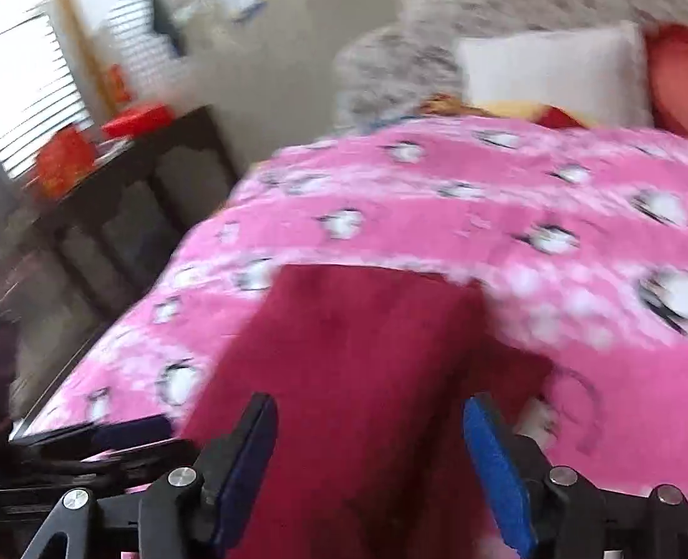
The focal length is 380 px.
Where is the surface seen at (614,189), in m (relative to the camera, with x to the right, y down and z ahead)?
(0.242, -0.086, 0.278)

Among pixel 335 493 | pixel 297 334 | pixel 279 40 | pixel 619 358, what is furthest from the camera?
pixel 279 40

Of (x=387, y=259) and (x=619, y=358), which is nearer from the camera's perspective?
(x=619, y=358)

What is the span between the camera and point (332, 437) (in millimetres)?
155

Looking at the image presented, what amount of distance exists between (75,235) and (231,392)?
222.9 centimetres

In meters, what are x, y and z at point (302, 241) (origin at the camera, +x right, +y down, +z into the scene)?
(-0.040, -0.037, 0.370)

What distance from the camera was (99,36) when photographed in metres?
1.74

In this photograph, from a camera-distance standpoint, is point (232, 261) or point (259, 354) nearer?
point (259, 354)

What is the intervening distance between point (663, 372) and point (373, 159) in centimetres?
36.9

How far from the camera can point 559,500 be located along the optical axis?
6.0 cm

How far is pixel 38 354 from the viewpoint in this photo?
1.78 meters

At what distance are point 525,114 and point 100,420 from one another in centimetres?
77.8

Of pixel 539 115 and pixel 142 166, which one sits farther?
pixel 142 166

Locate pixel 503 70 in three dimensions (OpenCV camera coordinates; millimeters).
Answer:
(324, -443, 666)

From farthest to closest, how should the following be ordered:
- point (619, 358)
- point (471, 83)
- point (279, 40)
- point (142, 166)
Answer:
point (142, 166)
point (279, 40)
point (471, 83)
point (619, 358)

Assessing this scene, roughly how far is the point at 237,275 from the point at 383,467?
1.062 ft

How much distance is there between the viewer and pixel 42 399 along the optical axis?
68.41 inches

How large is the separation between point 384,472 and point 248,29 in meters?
1.70

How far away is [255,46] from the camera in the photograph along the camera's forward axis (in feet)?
4.53

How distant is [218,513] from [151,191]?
106.21 inches

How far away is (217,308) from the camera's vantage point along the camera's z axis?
1.274 feet

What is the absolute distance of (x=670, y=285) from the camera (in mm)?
160

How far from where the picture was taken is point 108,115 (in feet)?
6.69
